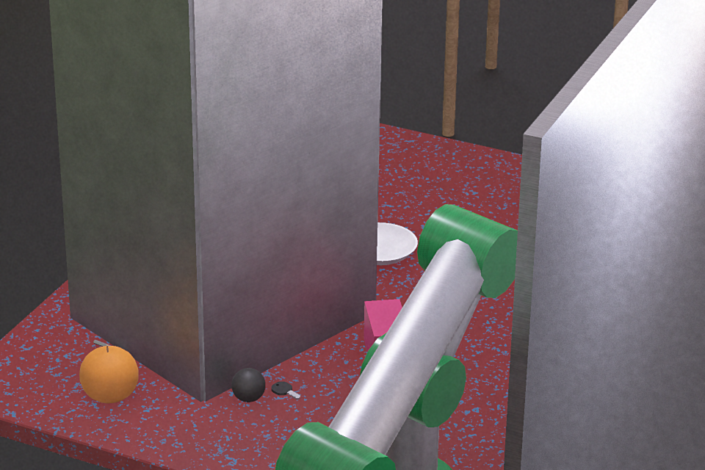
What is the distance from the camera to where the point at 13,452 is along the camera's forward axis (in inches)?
148.83

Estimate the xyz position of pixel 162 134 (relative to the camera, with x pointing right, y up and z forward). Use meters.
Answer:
(-0.232, 0.123, 2.564)

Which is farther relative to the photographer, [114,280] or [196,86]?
[114,280]

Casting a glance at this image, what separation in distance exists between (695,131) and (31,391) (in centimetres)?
93.6

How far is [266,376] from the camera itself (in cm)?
276.7

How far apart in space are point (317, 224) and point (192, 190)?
23.8 cm

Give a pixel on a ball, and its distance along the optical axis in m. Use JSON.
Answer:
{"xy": [248, 385], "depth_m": 2.687}

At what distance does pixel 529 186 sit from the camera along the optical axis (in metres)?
2.164

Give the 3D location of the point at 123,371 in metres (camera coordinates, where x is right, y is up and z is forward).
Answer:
(-0.292, -0.174, 2.674)

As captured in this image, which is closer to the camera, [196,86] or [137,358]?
[196,86]

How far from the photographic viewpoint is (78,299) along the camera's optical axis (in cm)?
285.1

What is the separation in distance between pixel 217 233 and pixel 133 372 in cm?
22.5

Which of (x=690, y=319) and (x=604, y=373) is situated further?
(x=690, y=319)

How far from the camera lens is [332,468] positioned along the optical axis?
2.094 m

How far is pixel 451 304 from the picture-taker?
2.336 meters

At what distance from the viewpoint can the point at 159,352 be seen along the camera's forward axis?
108.07 inches

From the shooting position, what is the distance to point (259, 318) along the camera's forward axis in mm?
2728

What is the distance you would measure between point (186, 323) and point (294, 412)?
0.180 meters
